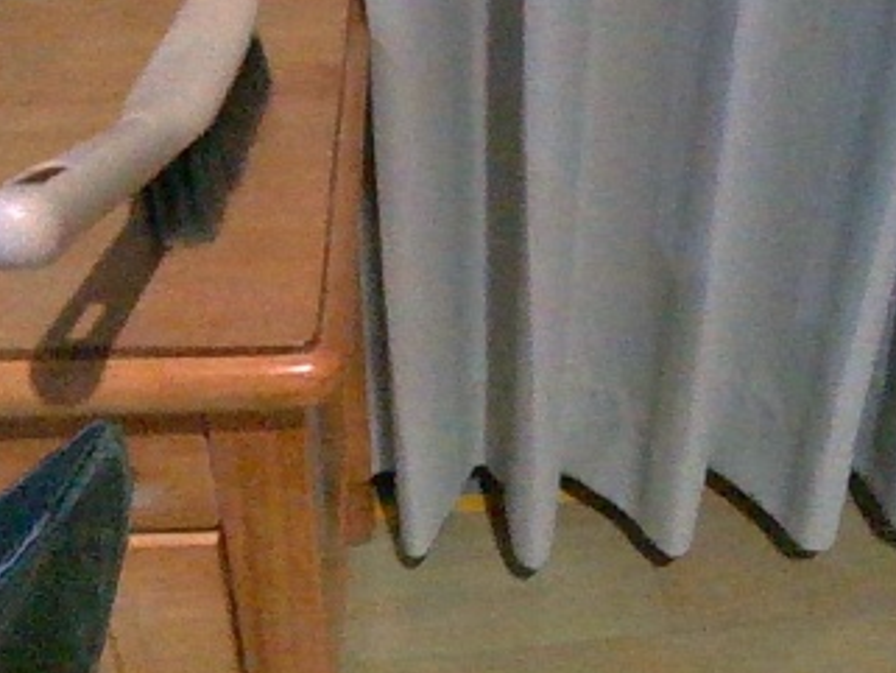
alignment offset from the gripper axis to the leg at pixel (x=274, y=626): left: 103 millimeters and down: 341 millimeters
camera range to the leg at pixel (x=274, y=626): 500 millimeters
